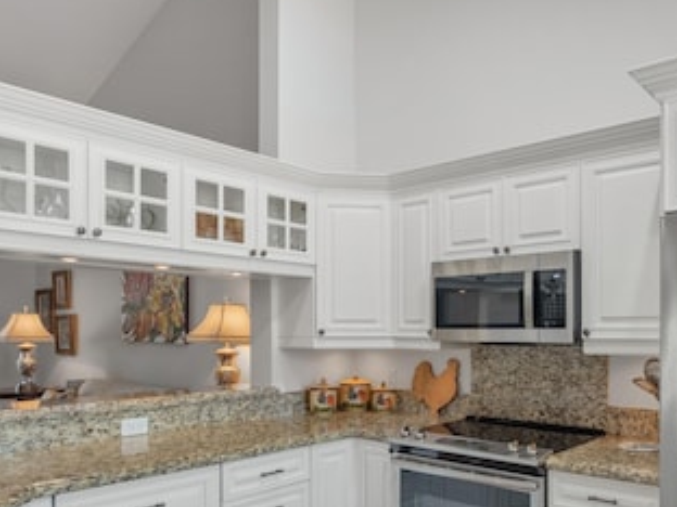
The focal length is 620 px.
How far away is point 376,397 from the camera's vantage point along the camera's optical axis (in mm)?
3620

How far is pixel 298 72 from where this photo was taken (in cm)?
369

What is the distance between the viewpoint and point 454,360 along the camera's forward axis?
335cm

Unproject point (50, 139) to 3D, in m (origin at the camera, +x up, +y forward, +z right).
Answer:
(0.40, 2.65, -1.06)

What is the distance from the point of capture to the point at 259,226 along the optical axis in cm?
323

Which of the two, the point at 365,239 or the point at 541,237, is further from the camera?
the point at 365,239

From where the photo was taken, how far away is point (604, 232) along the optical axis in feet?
8.32

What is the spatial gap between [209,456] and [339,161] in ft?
6.49

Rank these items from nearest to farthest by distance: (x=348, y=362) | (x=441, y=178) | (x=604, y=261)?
(x=604, y=261), (x=441, y=178), (x=348, y=362)

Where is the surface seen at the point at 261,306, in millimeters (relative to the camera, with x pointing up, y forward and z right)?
(-320, 3631, -411)

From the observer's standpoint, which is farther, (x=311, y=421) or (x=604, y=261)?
(x=311, y=421)

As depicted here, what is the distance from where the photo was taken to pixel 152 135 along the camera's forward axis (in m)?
2.91

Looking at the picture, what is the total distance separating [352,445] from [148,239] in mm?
1315

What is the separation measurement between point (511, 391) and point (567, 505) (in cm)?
97

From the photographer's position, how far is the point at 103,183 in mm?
2761

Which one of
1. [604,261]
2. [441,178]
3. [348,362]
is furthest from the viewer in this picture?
[348,362]

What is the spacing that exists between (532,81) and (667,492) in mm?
2249

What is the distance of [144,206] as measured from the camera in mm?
2901

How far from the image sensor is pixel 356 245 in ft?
11.4

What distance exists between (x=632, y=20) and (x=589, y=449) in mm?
2022

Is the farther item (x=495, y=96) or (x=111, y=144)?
(x=495, y=96)

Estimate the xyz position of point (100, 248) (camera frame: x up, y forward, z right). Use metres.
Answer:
(0.00, 2.73, -0.93)

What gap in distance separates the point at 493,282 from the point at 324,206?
3.59 ft
